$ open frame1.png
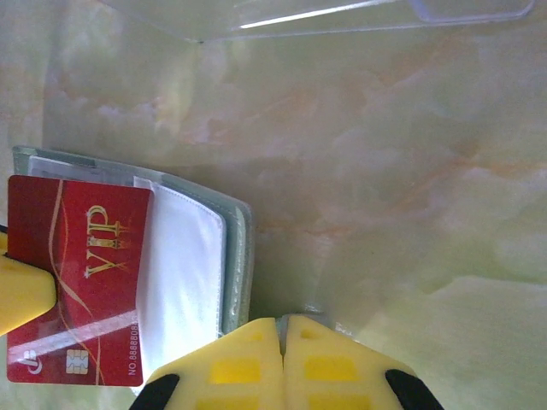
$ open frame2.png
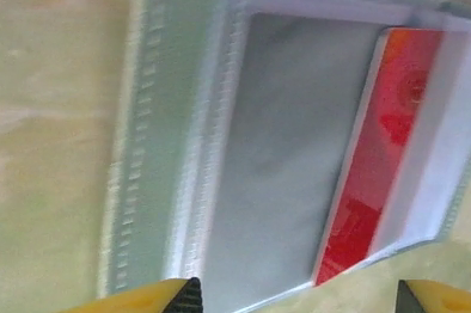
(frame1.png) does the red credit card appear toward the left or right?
Left

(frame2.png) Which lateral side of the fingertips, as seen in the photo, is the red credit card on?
Right

